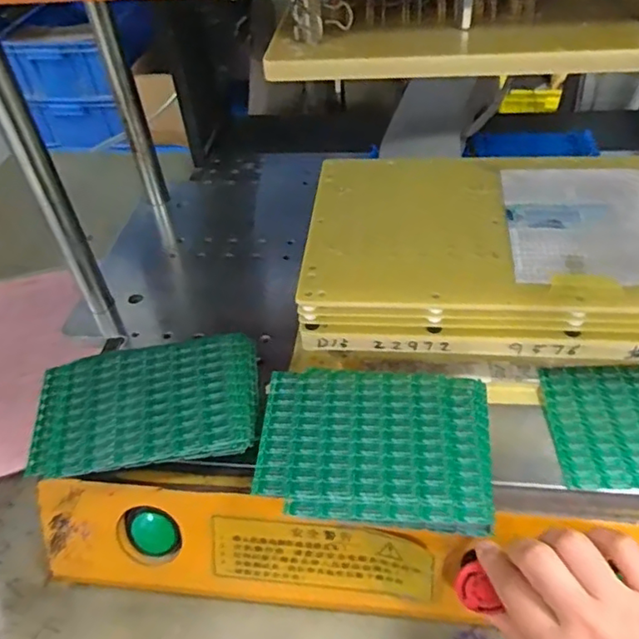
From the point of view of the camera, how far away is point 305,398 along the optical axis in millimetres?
413

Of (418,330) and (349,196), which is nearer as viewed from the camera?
(418,330)

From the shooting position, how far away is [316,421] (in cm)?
40.0

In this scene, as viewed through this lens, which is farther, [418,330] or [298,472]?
[418,330]

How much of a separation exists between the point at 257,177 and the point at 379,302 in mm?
348

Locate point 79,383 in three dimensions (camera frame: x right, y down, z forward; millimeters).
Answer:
(-175, 46, 430)

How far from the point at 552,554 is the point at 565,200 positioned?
27.9 cm

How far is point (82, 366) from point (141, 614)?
19.0 centimetres

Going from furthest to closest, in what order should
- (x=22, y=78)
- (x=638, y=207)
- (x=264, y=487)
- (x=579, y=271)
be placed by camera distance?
(x=22, y=78) > (x=638, y=207) > (x=579, y=271) > (x=264, y=487)

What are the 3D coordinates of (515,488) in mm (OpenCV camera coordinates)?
(133, 115, 398)

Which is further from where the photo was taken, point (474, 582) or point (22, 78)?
point (22, 78)

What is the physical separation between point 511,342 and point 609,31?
0.204 m

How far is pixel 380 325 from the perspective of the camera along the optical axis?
0.428m

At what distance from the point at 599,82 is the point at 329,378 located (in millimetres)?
666

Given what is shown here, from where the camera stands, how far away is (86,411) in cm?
41.2

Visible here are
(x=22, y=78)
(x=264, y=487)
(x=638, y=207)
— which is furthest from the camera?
(x=22, y=78)

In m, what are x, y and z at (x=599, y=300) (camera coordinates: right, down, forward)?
(0.190, -0.013, 0.400)

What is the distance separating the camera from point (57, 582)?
0.451 m

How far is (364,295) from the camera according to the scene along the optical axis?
42.6 cm

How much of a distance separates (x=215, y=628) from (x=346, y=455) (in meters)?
0.171

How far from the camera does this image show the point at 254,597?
0.429 m

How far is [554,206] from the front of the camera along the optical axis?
469mm

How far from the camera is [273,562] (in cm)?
41.7
